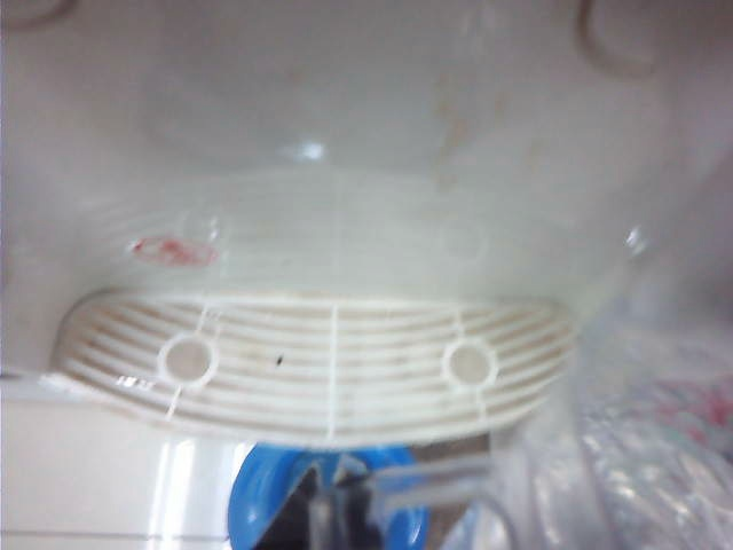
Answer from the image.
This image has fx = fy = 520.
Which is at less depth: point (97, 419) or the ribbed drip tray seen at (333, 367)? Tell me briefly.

The ribbed drip tray seen at (333, 367) is closest.

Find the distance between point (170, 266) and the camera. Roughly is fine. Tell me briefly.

About 0.19m.

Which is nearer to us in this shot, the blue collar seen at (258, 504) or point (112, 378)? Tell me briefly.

Closer: point (112, 378)

